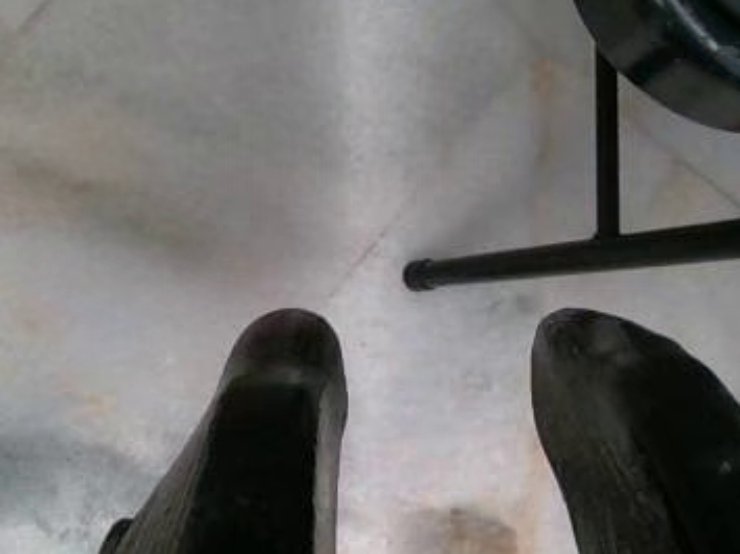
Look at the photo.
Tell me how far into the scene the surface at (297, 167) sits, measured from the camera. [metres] 0.670 m.
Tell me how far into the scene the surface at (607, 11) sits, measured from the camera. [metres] 0.277 m.
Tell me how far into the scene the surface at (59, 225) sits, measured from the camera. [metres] 0.653 m.
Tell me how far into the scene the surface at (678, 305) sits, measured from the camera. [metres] 0.695 m.
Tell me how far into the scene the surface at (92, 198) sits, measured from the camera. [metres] 0.656 m.
